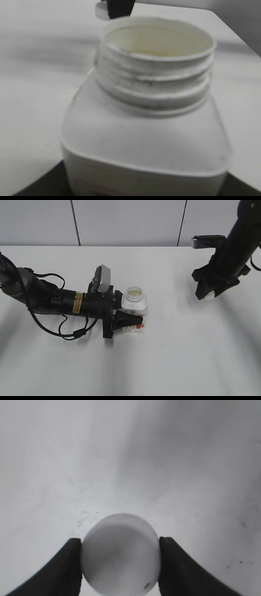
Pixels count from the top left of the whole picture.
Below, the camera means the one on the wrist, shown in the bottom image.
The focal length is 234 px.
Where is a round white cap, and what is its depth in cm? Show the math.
Position in the image: (121, 556)
Opposite edges: (81, 556), (160, 556)
Apparent size = 160 - 81 = 79 px
True size ~ 3.7 cm
Distance = focal length * true size / apparent size = 234 * 3.7 / 79 = 11.0 cm
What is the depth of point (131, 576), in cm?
10.9
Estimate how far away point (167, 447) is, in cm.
16.4
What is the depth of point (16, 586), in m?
0.225
